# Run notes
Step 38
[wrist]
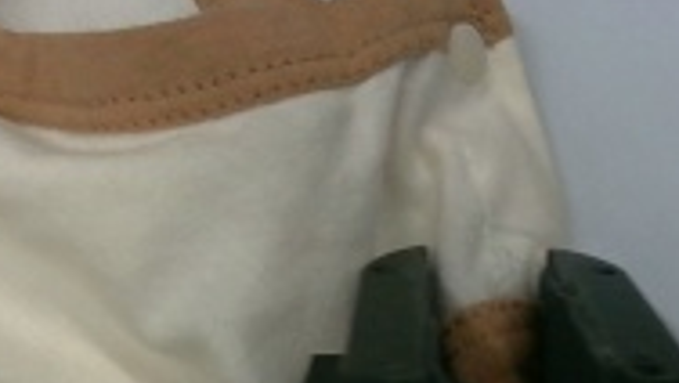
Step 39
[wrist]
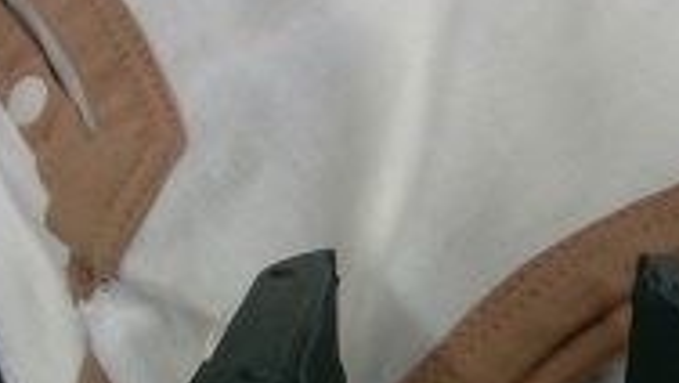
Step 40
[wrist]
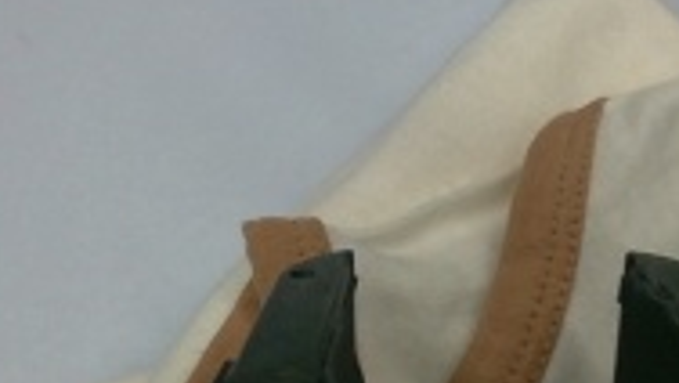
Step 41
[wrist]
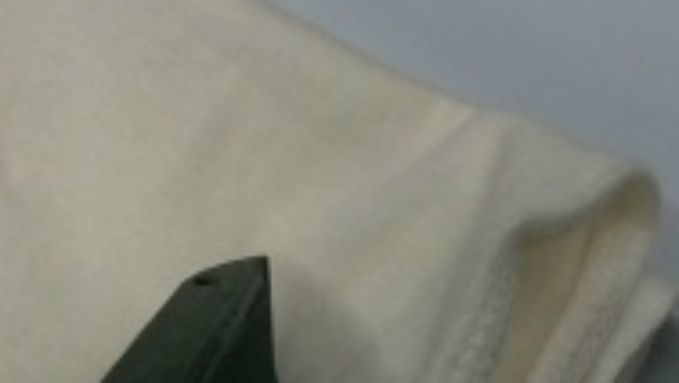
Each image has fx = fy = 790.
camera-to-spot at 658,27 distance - 5.0 in
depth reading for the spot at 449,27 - 5.2 in
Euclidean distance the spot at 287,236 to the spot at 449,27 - 1.9 in
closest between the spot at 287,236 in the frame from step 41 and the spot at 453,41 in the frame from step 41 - The spot at 287,236 in the frame from step 41
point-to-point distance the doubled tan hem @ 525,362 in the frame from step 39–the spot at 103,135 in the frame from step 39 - 3.3 in
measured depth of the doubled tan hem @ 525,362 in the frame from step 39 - 4.6 in
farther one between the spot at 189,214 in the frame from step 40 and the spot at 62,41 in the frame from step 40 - The spot at 62,41 in the frame from step 40
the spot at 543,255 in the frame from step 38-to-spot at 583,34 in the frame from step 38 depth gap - 1.5 in
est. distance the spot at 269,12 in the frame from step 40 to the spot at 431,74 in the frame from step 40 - 1.7 in
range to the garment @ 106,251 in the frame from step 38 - 4.0 in
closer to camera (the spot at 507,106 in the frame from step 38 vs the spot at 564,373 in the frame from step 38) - The spot at 564,373 in the frame from step 38
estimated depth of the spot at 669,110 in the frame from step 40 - 4.6 in
